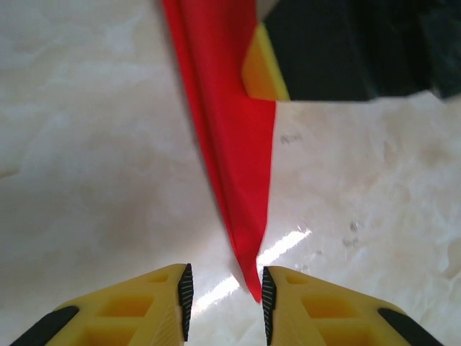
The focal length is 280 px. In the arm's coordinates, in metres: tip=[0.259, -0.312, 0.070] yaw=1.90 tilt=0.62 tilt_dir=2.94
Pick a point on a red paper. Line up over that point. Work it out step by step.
Red paper: at (212, 30)
Spot straight below the gripper: (191, 248)
Error right in the image ~ 0.007 m
Error up in the image ~ 0.113 m
Image right, in the arm's axes = (cos(yaw), sin(yaw)) = (cos(1.90), sin(1.90)) = (-0.323, 0.946)
Image up, in the arm's axes = (-sin(yaw), cos(yaw)) = (-0.946, -0.323)
Move = error right * image right + error up * image up = 0.007 * (-0.323, 0.946) + 0.113 * (-0.946, -0.323) = (-0.109, -0.030) m
New position = tip + move = (0.259, -0.312) + (-0.109, -0.030) = (0.150, -0.342) m
Distance to move = sqrt((-0.109)**2 + (-0.030)**2) = 0.113 m
Lined up before the move (within 0.02 m)? 0.113 >= 0.02, so no
